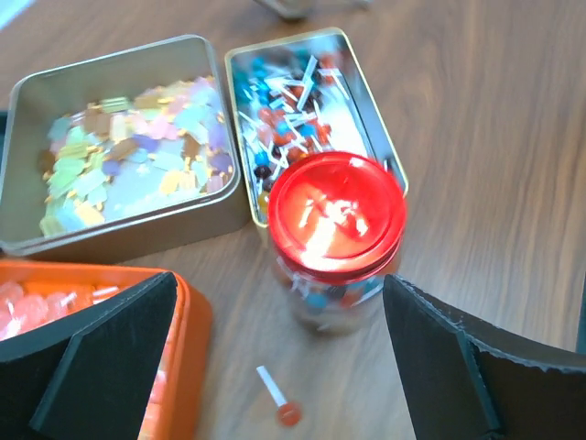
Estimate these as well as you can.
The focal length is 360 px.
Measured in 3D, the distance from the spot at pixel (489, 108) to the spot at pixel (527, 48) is 0.10 m.
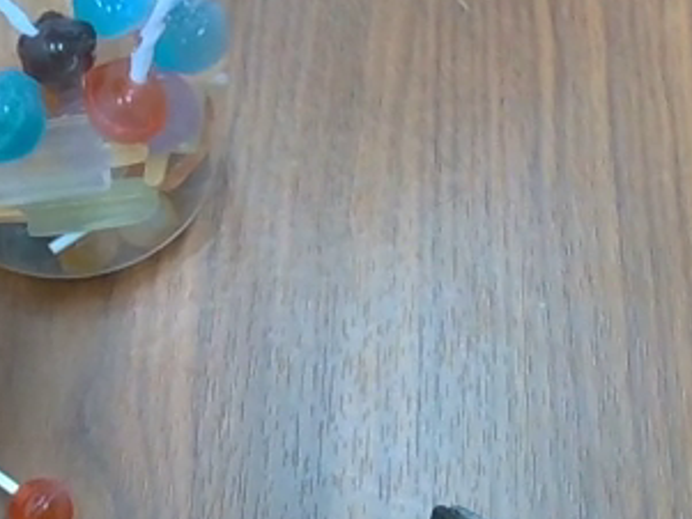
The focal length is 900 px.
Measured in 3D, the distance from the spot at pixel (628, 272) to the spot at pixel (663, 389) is 0.03 m.
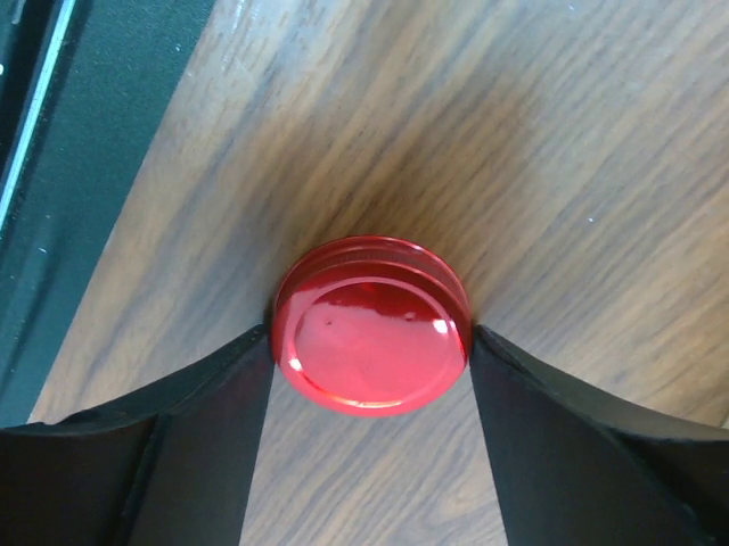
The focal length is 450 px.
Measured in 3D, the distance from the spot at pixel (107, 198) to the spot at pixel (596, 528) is 0.14 m.
